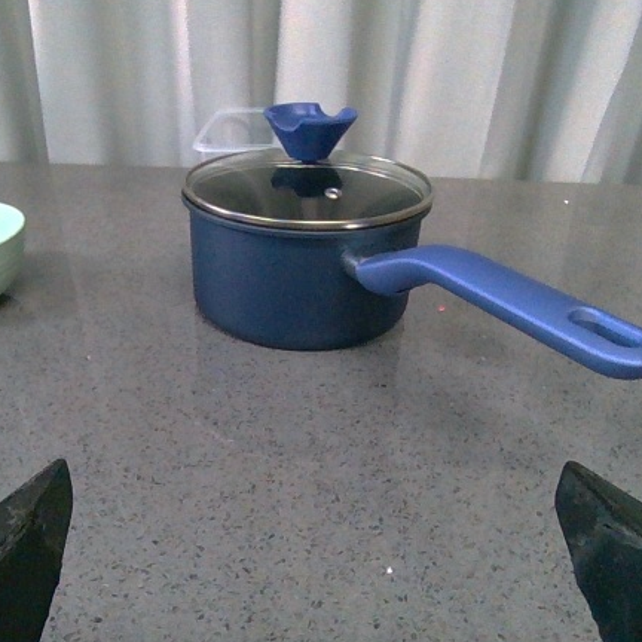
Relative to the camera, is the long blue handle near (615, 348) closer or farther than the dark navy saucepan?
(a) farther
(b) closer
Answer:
b
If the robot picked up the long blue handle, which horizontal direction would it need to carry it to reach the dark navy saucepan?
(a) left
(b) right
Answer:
a
